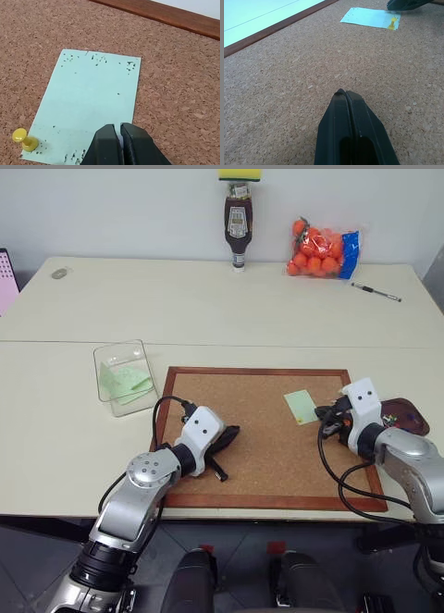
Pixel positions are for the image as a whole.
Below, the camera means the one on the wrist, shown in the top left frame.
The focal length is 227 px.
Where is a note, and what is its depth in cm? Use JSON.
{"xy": [86, 105], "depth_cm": 12.5}
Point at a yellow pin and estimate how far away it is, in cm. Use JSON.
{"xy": [25, 139], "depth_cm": 10.3}
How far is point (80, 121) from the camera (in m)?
0.120
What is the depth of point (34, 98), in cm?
12.9
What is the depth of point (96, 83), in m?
0.133
